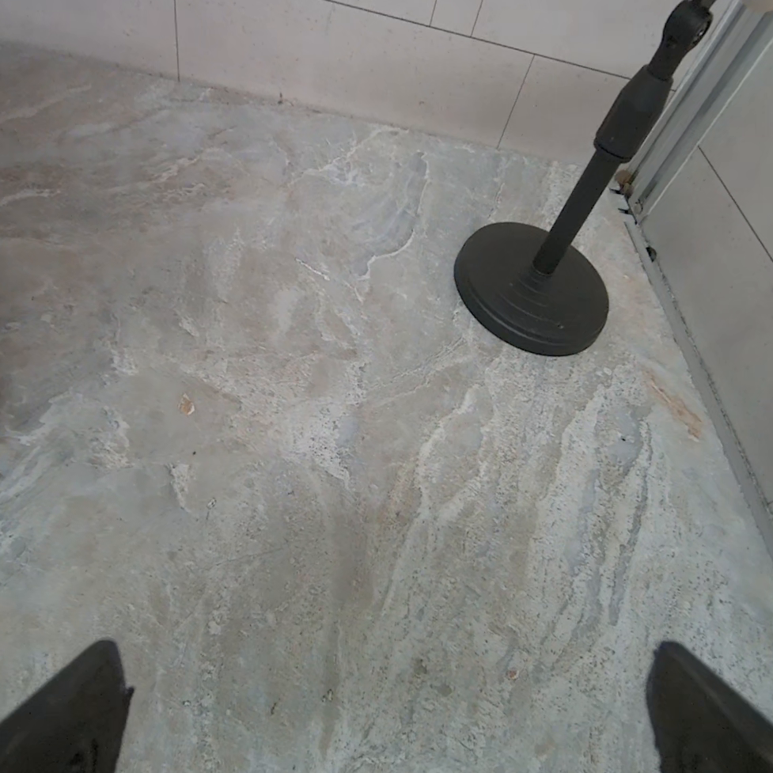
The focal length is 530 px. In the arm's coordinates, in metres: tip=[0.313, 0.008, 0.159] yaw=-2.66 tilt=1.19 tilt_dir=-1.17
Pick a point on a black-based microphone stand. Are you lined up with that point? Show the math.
Black-based microphone stand: pixel (529, 285)
Spot straight below the gripper: (298, 769)
Offset right in the picture ≈ 0.128 m
Offset up in the picture ≈ 0.255 m
Picture right, in the arm's axes = (cos(yaw), sin(yaw)) = (cos(-2.66), sin(-2.66)) = (-0.886, -0.463)
Picture up, in the arm's axes = (-sin(yaw), cos(yaw)) = (0.463, -0.886)
Move = offset right × picture right + offset up × picture up = 0.128 × (-0.886, -0.463) + 0.255 × (0.463, -0.886) = (0.005, -0.285) m
Goal = tip + move = (0.313, 0.008) + (0.005, -0.285) = (0.318, -0.277) m
Length of the move = √(0.005² + (-0.285)²) = 0.285 m
Lined up (within 0.02 m)? 0.285 ≥ 0.02, so no
